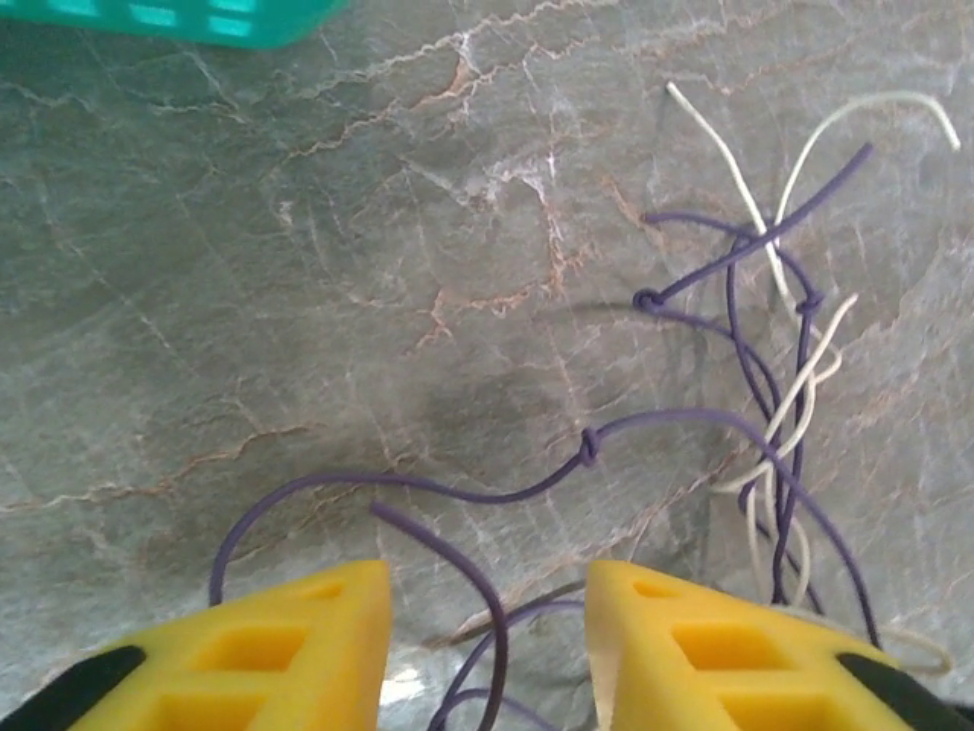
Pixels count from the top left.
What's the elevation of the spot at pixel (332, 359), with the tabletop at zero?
0.0 inches

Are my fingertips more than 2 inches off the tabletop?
nope

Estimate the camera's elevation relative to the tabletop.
4.8 inches

